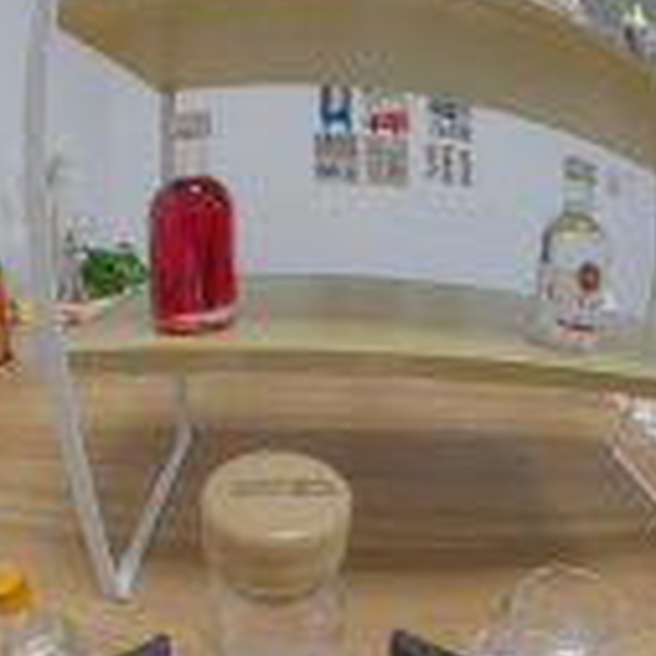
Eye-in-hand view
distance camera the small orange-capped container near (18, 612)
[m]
0.110 m

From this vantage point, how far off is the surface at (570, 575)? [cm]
16.3 cm

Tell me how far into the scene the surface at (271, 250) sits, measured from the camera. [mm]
1992 mm

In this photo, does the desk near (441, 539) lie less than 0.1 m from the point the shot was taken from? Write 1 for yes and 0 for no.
0

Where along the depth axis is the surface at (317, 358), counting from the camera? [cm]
17.8 cm

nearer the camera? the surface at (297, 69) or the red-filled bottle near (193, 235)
The red-filled bottle near (193, 235)

